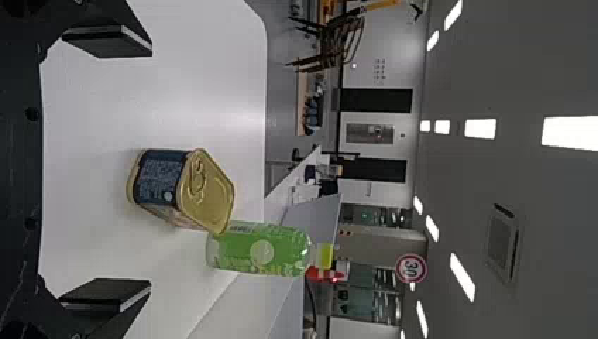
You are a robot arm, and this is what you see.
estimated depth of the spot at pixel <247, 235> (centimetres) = 37.3
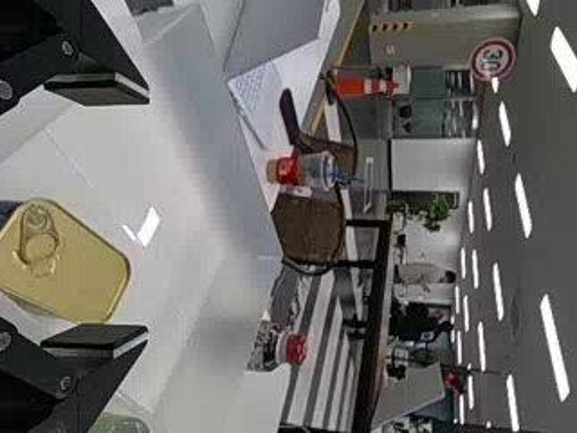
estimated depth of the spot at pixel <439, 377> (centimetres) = 118.8
